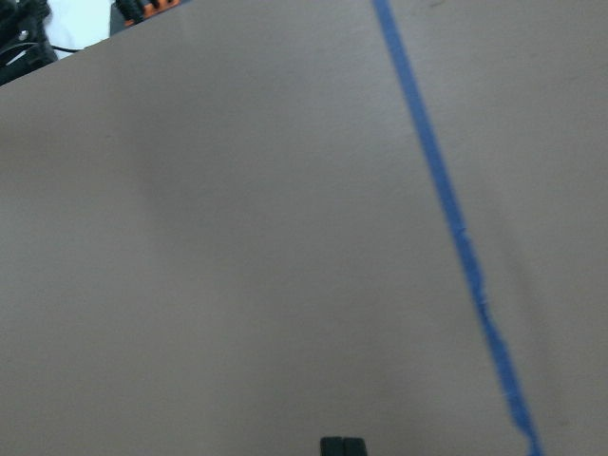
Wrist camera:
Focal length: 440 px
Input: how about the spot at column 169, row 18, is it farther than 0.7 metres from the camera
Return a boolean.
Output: False
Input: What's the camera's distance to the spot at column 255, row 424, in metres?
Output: Around 0.281 metres
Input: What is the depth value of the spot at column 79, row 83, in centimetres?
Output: Around 34.4 centimetres
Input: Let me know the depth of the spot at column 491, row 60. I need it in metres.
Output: Around 0.286 metres
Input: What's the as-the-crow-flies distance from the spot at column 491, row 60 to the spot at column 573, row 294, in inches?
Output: Around 6.1 inches
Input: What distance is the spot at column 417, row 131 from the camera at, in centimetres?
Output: Around 28.9 centimetres
